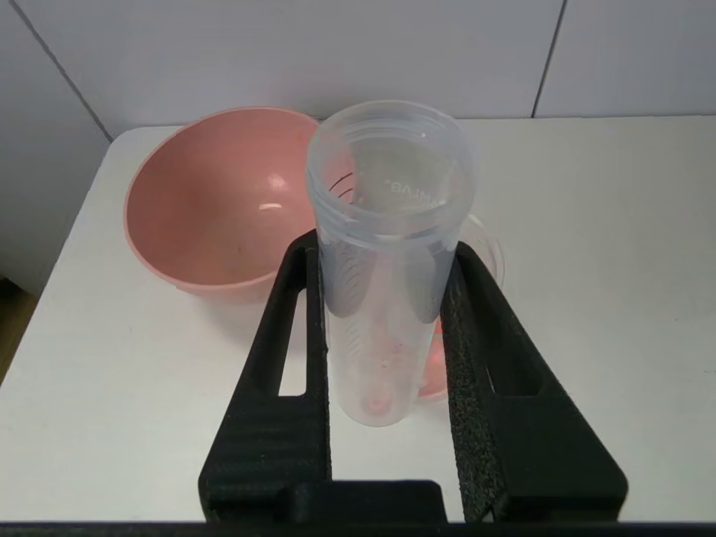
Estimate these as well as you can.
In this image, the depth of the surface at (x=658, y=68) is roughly 369 mm.
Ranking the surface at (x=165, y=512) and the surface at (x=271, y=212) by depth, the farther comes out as the surface at (x=271, y=212).
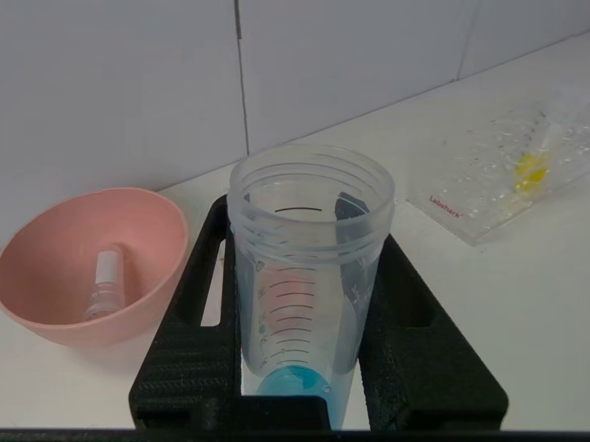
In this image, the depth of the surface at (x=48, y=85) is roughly 330 mm.
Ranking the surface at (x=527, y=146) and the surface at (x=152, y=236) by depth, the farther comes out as the surface at (x=527, y=146).
